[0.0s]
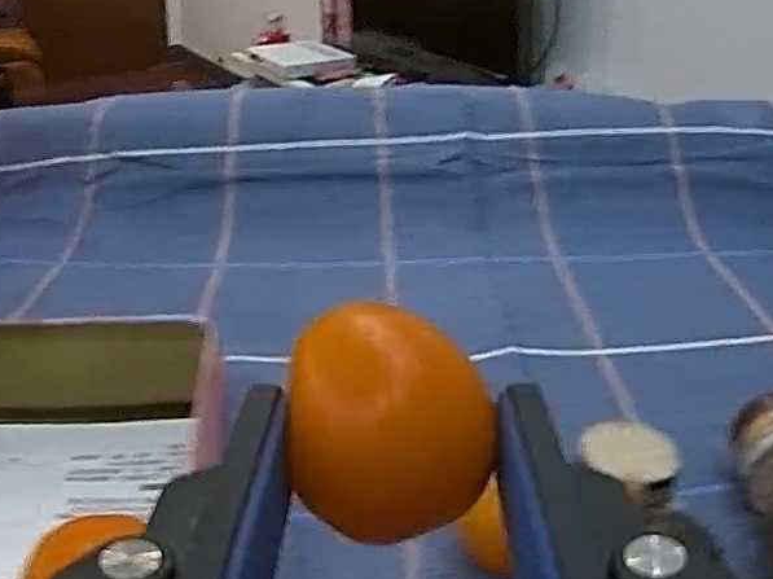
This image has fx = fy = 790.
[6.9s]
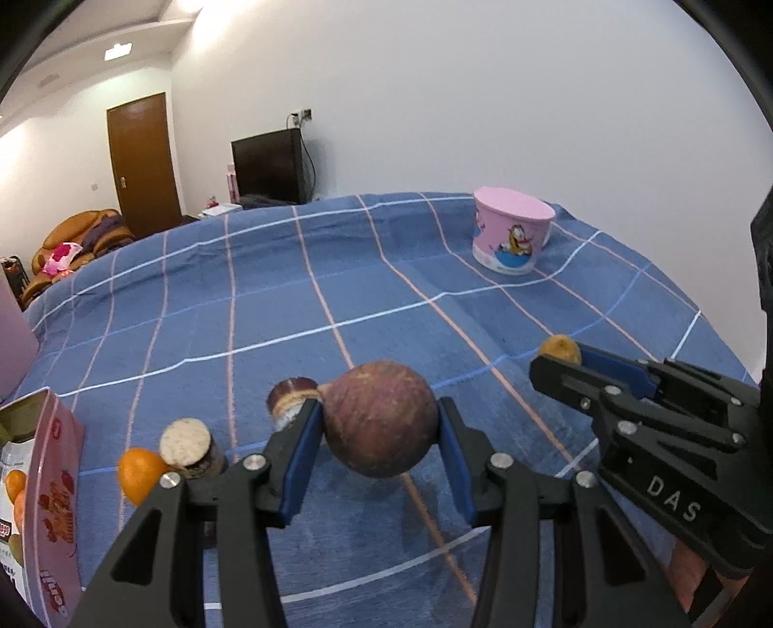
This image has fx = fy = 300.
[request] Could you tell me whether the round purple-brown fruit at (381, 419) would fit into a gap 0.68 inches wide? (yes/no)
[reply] No.
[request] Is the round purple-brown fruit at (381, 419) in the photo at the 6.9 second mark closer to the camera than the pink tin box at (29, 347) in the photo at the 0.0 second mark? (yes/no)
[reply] Yes.
